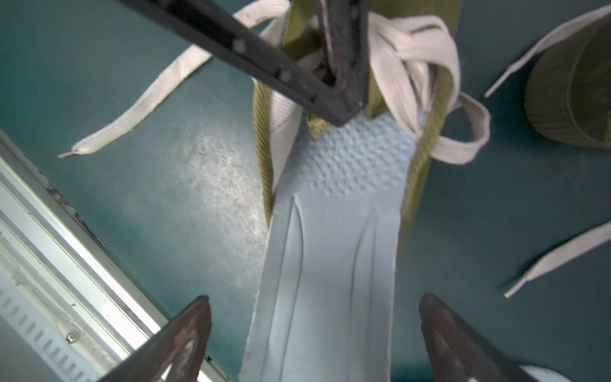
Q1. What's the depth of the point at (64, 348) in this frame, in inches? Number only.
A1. 8.8

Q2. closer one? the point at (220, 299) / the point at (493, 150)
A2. point at (493, 150)

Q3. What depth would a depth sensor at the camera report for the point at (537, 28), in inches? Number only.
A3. 6.1

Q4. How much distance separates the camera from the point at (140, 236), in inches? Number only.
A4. 8.0

